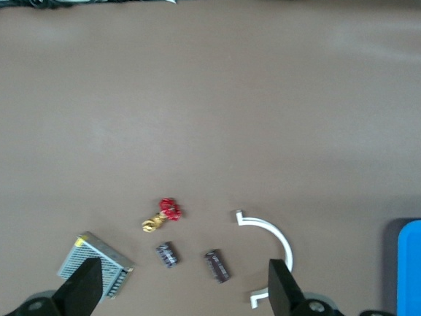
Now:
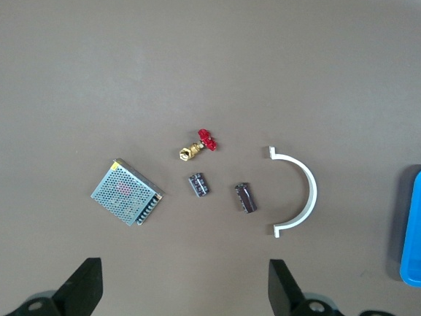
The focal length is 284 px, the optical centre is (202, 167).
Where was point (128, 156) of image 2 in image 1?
[94, 229]
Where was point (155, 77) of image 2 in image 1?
[115, 148]
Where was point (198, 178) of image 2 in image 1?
[166, 249]
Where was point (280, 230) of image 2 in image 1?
[257, 300]
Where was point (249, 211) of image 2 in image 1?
[222, 280]
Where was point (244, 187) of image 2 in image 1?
[214, 256]
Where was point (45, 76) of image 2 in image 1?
[9, 155]
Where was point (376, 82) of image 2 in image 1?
[343, 135]
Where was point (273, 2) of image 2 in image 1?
[225, 65]
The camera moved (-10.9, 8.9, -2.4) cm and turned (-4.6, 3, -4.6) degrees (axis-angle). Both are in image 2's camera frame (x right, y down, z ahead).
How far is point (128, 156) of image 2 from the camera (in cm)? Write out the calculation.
Same point in image 1: (94, 229)
Lens distortion: small
With the camera's turn undone = (94, 229) rotated by (4.6, -3, 4.6) degrees = (74, 197)
Disparity in x = 74 - 128 = -54 px
Pixels from centre = 74 - 202 = -128 px
Depth = (focal length * move right - pixels from centre * move ahead) / disparity = (284 * (-10.9) - (-128) * (-2.4)) / (-54) = (-3095.6 - 307.2) / (-54) = -3402.8 / (-54) = 63.0 cm
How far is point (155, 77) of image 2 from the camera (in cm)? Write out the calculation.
Same point in image 1: (115, 148)
Lens distortion: small
With the camera's turn undone = (115, 148) rotated by (4.6, -3, 4.6) degrees = (100, 117)
Disparity in x = 100 - 155 = -55 px
Pixels from centre = 100 - 202 = -102 px
Depth = (focal length * move right - pixels from centre * move ahead) / disparity = (284 * (-10.9) - (-102) * (-2.4)) / (-55) = (-3095.6 - 244.8) / (-55) = -3340.4 / (-55) = 60.7 cm
